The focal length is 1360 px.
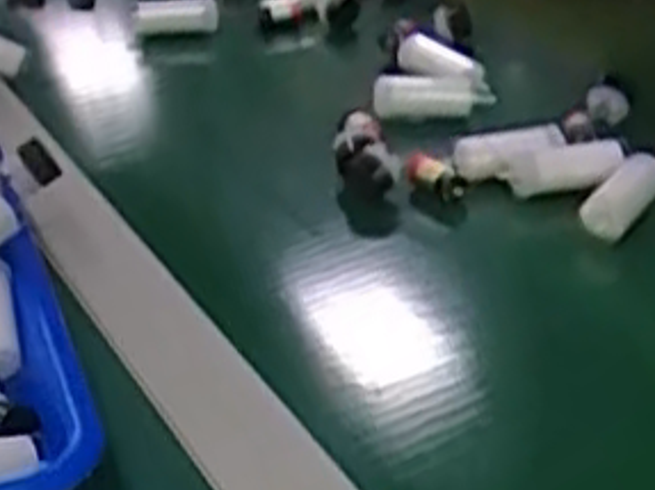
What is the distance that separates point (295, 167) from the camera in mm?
1057

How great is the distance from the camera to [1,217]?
0.511 metres

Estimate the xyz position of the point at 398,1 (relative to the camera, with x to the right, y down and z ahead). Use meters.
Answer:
(0.046, -0.160, 0.904)

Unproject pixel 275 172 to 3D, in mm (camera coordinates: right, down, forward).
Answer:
(-41, -57, 1061)

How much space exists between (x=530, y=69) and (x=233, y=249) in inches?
11.29

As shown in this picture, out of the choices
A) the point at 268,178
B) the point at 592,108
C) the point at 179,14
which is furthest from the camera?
the point at 268,178

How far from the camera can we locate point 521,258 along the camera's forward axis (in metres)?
0.646

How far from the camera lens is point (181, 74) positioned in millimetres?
894

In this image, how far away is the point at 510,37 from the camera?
1.109m

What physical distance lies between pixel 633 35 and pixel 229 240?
1.195 ft

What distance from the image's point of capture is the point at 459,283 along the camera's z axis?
65.4 centimetres

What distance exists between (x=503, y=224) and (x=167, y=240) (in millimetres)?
549

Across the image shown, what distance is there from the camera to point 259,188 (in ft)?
3.550

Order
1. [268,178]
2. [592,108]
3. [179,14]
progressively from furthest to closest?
[268,178] > [179,14] > [592,108]

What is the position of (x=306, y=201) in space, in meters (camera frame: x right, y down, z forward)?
(-0.017, -0.035, 1.108)

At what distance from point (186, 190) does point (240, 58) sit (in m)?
0.224

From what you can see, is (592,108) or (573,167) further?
(592,108)

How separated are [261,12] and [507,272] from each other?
28.1 cm

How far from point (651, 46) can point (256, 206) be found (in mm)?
324

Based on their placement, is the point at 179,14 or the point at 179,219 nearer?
the point at 179,14

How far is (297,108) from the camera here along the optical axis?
37.57 inches

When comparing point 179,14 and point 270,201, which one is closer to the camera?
point 179,14

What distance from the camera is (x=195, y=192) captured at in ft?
3.582
